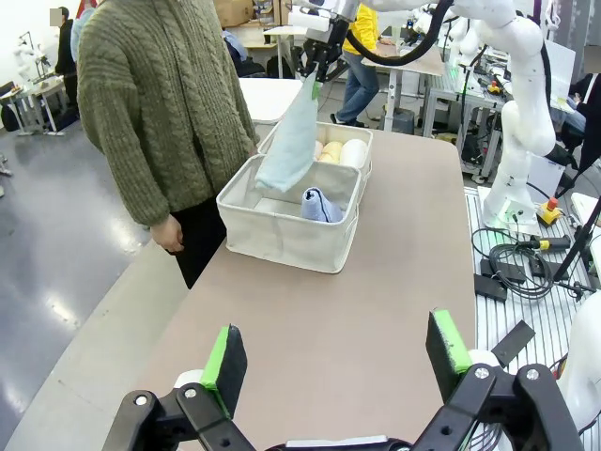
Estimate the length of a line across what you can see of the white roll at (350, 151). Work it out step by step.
True size ≈ 7.0 cm
Edges: (342, 150), (366, 155)
Size in the image = √((366 − 342)² + (155 − 150)²) = 25 px
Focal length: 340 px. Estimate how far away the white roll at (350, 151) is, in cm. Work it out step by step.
Distance from the camera = focal length × true size / size in the image = 340 × 7.0 / 25 = 95.2 cm
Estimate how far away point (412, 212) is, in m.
0.873
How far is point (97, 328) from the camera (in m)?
1.592
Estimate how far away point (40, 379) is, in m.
1.319
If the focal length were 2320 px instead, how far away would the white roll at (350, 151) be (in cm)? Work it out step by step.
Distance from the camera = focal length × true size / size in the image = 2320 × 7.0 / 25 = 649.6 cm
